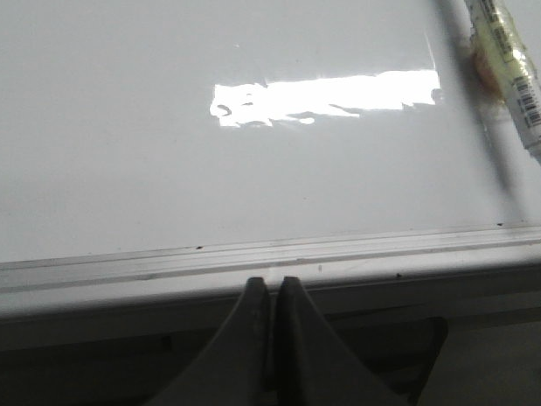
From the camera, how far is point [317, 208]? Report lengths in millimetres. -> 184 millimetres
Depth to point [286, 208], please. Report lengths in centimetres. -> 18.1 centimetres
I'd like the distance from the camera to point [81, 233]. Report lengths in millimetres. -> 166 millimetres
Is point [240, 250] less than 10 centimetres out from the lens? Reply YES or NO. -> NO
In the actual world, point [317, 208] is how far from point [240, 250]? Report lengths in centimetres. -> 3.8 centimetres
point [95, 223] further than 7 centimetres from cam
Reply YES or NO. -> YES
